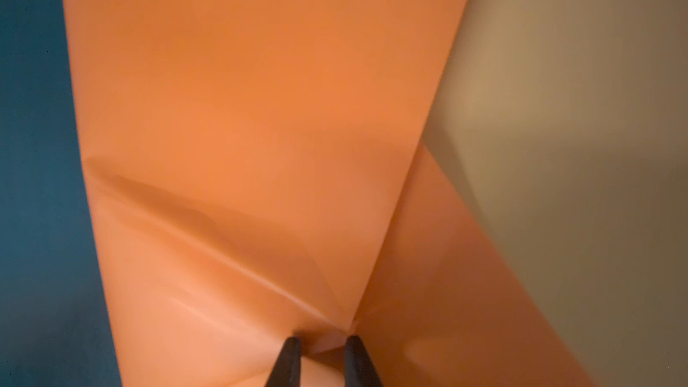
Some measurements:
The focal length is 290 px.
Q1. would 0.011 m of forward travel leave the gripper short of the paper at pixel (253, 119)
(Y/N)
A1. Y.

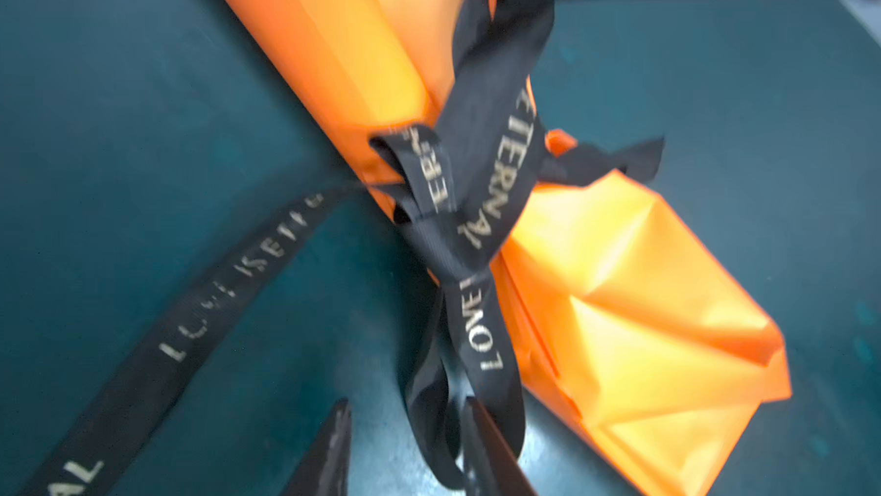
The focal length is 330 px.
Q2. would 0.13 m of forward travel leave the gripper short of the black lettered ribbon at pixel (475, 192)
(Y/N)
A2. N.

